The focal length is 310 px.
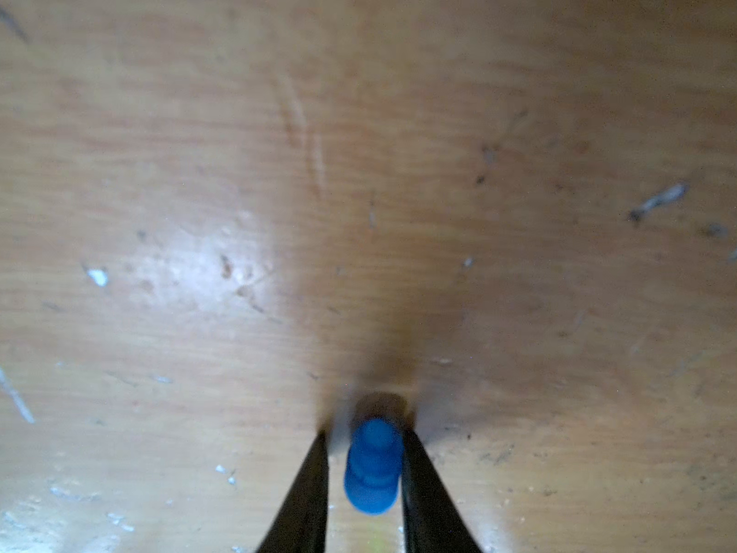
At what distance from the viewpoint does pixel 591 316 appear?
6.7cm

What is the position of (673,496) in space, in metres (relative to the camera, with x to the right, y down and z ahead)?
(0.106, 0.072, 0.112)

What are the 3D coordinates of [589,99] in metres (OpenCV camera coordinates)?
(0.032, -0.024, 0.046)

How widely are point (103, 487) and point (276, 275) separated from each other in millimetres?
107

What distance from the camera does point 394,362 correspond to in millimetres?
71

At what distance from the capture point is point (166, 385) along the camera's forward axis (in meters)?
0.074

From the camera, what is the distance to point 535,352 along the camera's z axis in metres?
0.071

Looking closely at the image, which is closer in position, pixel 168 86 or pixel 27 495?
pixel 168 86

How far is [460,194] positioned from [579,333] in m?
0.042

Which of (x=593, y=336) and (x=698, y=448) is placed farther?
(x=698, y=448)

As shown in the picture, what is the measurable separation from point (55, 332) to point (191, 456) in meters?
0.049

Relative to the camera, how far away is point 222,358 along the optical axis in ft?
0.229

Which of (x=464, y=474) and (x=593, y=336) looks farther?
(x=464, y=474)

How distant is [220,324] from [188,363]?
0.015m

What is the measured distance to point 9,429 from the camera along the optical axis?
0.272ft

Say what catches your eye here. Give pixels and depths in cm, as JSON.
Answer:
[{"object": "loose blue stopper", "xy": [371, 471], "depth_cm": 7.5}]

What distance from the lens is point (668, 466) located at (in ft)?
0.332

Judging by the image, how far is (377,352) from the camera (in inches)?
2.73
